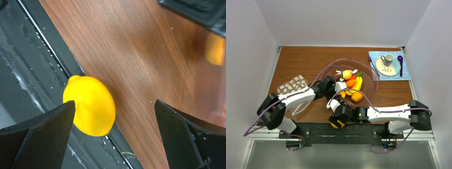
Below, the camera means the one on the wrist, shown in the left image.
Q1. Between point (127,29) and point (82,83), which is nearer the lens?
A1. Point (82,83).

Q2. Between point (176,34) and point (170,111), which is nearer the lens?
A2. Point (170,111).

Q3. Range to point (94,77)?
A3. Roughly 21.9 cm.

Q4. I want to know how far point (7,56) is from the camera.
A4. Roughly 20.5 cm.

